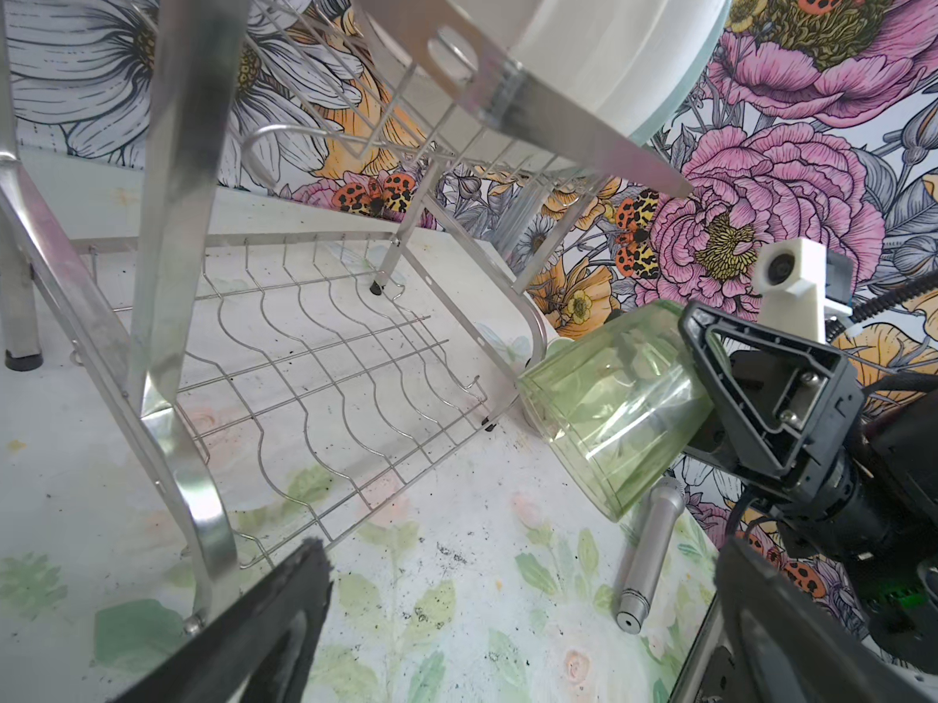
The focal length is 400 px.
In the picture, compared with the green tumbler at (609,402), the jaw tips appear lower.
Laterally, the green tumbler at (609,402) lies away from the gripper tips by 41 mm to the right.
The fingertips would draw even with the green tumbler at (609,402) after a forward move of 86 mm.
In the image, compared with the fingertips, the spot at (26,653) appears lower.
